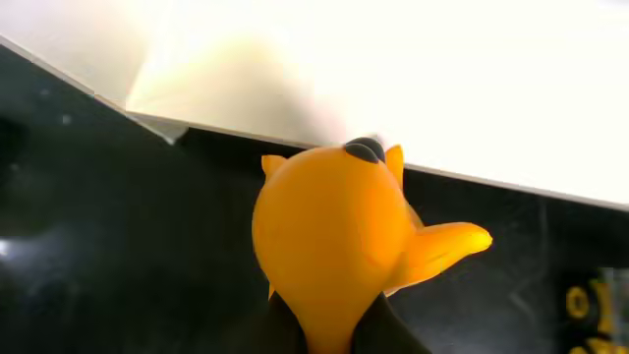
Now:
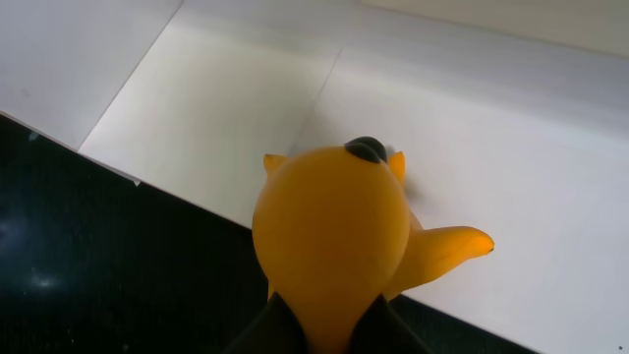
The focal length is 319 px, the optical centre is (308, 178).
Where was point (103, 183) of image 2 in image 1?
[139, 147]
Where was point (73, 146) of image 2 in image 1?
[118, 105]
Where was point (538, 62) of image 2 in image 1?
out of view
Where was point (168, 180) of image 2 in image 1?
[209, 118]
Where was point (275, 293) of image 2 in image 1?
on the gripper
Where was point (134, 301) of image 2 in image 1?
[191, 238]
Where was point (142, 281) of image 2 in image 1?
[194, 221]
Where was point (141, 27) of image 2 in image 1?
out of view
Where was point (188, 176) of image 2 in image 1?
[225, 112]
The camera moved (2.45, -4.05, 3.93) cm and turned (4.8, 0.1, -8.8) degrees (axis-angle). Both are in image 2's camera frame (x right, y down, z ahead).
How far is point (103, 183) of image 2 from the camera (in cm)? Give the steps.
Match in image 1: (139, 147)
Lens distortion: small
With the camera's turn undone = (139, 147) rotated by (-4.8, -0.1, 8.8) degrees = (144, 148)
Disparity in x = 144 - 103 = 41 px
Pixels from centre = 144 - 308 = -164 px
Depth = (focal length * move right - pixels from centre * move ahead) / disparity = (319 * 2.45 - (-164) * 3.93) / 41 = (781.55 - (-644.52)) / 41 = 1426.07 / 41 = 34.8 cm
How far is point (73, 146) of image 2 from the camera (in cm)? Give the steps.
Match in image 1: (118, 105)
Lens distortion: small
With the camera's turn undone = (118, 105) rotated by (-4.8, -0.1, 8.8) degrees = (132, 105)
Disparity in x = 132 - 73 = 59 px
Pixels from centre = 132 - 308 = -176 px
Depth = (focal length * move right - pixels from centre * move ahead) / disparity = (319 * 2.45 - (-176) * 3.93) / 59 = (781.55 - (-691.68)) / 59 = 1473.23 / 59 = 25.0 cm
